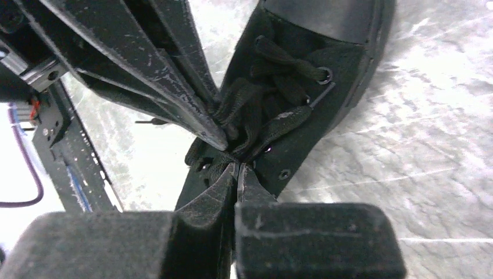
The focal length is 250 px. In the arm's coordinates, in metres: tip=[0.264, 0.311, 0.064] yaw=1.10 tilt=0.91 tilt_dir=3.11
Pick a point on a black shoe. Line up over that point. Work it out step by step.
Black shoe: at (310, 46)
Going straight down, the gripper lands at: (278, 157)
Gap right in the image ≈ 0.038 m
Gap up in the image ≈ 0.069 m
Image right, in the arm's axes = (cos(yaw), sin(yaw)) = (cos(1.10), sin(1.10)) = (0.454, 0.891)
Image up, in the arm's axes = (-sin(yaw), cos(yaw)) = (-0.891, 0.454)
Move = gap right × image right + gap up × image up = 0.038 × (0.454, 0.891) + 0.069 × (-0.891, 0.454) = (-0.044, 0.065) m
Goal = tip + move = (0.264, 0.311) + (-0.044, 0.065) = (0.220, 0.376) m
Distance to move = √((-0.044)² + 0.065²) = 0.078 m
Already lined up (within 0.02 m)? 0.078 ≥ 0.02, so no
